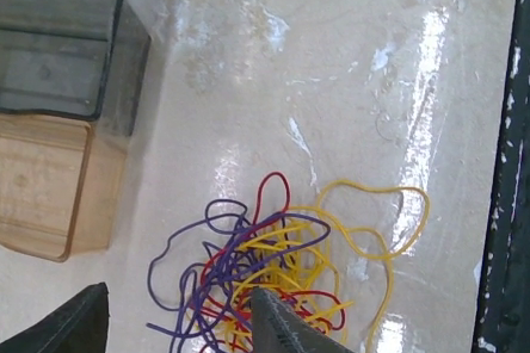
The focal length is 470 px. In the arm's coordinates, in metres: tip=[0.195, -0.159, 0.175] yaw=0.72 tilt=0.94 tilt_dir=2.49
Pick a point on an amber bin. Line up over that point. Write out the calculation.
Amber bin: at (30, 183)
Where the gripper would land: (245, 275)
Offset right in the image ≈ -0.158 m
Offset up in the image ≈ 0.064 m
Image right, in the arm's axes = (cos(yaw), sin(yaw)) = (cos(0.72), sin(0.72)) = (0.752, 0.659)
Image up, in the arm's axes = (-sin(yaw), cos(yaw)) = (-0.659, 0.752)
Move = offset right * image right + offset up * image up = -0.158 * (0.752, 0.659) + 0.064 * (-0.659, 0.752) = (-0.161, -0.056) m
Target = tip + move = (0.195, -0.159) + (-0.161, -0.056) = (0.034, -0.215) m
Length of the move = sqrt((-0.161)^2 + (-0.056)^2) = 0.170 m
Lined up before the move (within 0.02 m)? 0.170 >= 0.02, so no
